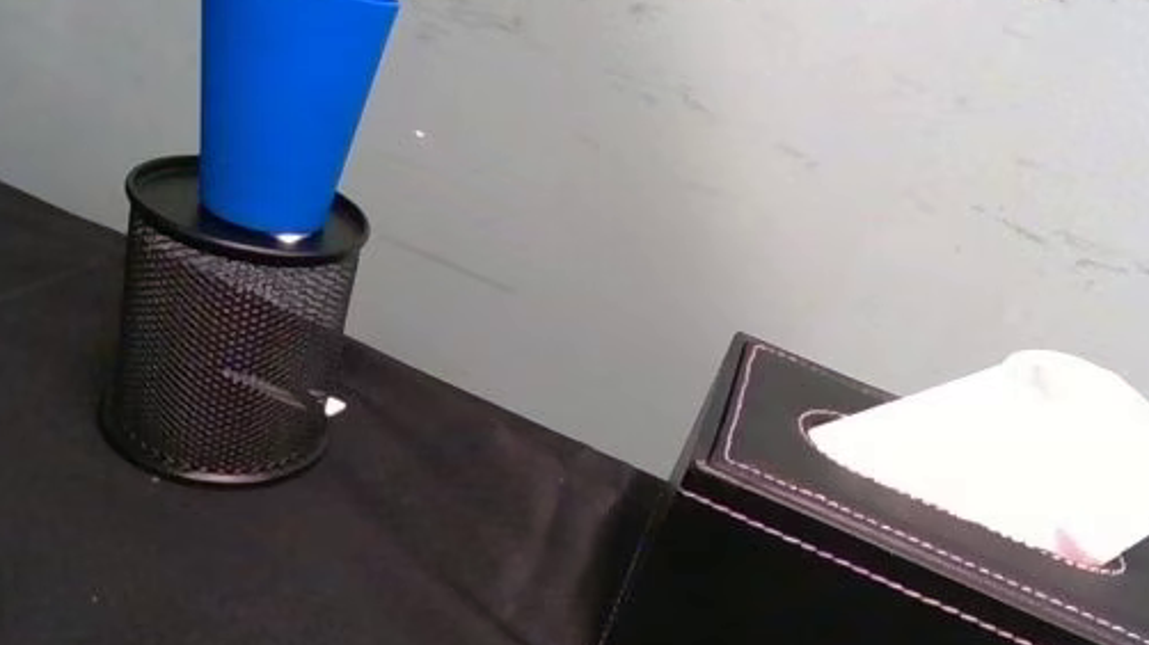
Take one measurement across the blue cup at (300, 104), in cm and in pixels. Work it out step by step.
True size: about 5.2 cm
Edges: (199, 75), (359, 122)
Size in pixels = sqrt((359 - 199)^2 + (122 - 75)^2) = 167 px
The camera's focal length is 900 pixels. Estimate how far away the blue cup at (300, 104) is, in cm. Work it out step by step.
Depth = focal length * true size / size in pixels = 900 * 5.2 / 167 = 28.0 cm
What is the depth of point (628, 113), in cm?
63.0
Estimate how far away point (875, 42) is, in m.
0.561
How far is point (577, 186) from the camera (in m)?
0.663
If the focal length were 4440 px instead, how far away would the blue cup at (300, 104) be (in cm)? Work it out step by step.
Depth = focal length * true size / size in pixels = 4440 * 5.2 / 167 = 138.3 cm
